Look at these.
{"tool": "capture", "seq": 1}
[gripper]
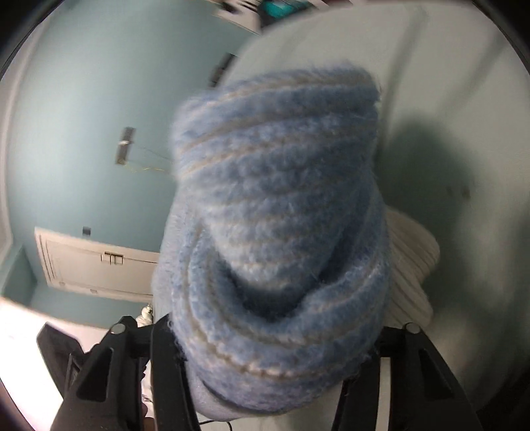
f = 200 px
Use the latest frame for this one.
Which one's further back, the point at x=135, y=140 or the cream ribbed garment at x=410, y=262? the point at x=135, y=140
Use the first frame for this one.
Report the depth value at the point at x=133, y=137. approx. 1.41 m
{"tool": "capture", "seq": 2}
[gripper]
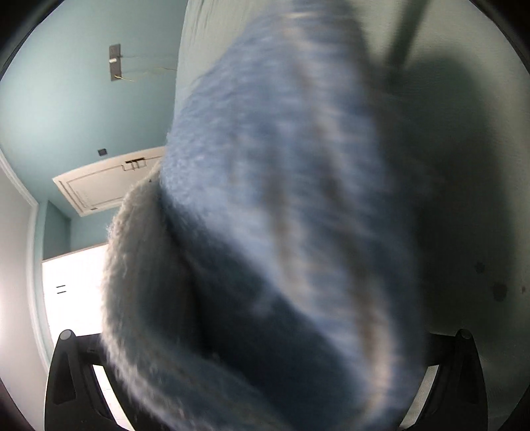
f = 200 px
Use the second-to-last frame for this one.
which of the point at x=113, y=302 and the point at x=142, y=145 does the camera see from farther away the point at x=113, y=302
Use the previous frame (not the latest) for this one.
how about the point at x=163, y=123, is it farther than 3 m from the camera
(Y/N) N
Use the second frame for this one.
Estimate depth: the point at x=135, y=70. approx. 1.07 m
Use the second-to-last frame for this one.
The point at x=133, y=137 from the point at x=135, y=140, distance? approx. 0.03 m
